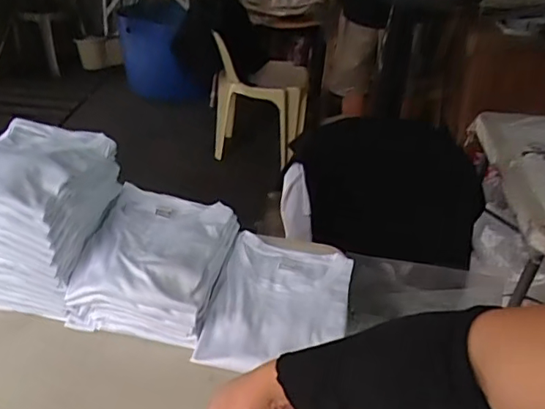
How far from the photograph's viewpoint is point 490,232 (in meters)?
1.666

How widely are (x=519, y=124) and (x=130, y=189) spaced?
114.1 cm

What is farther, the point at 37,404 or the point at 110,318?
the point at 110,318

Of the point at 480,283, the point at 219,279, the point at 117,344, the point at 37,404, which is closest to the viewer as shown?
the point at 37,404

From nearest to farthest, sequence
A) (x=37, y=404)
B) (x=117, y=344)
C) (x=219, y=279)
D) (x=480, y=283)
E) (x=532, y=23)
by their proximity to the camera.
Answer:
(x=37, y=404) → (x=117, y=344) → (x=219, y=279) → (x=480, y=283) → (x=532, y=23)

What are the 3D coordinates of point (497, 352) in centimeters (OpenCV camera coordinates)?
(15.4, 10.2, 37.1)

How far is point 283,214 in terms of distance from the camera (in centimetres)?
132.1

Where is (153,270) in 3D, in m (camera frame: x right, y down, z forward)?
(-0.174, 0.096, 0.759)

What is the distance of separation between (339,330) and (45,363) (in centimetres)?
43.2

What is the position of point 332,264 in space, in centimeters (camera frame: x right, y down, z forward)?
(10.5, 10.4, 92.7)

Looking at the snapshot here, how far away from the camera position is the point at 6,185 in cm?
68.5

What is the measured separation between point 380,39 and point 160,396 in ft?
7.228

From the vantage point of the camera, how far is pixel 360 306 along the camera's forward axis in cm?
133.7

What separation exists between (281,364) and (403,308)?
85.3cm

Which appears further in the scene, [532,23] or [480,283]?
[532,23]

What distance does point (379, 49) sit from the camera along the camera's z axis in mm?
2547

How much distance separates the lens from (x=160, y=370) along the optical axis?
735 mm

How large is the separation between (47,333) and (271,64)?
2.350 metres

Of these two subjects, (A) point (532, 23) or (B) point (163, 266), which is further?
(A) point (532, 23)

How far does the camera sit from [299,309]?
0.826 meters

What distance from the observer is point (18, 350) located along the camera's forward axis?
2.457 ft

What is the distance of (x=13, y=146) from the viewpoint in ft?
2.643

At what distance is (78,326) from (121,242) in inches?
5.54
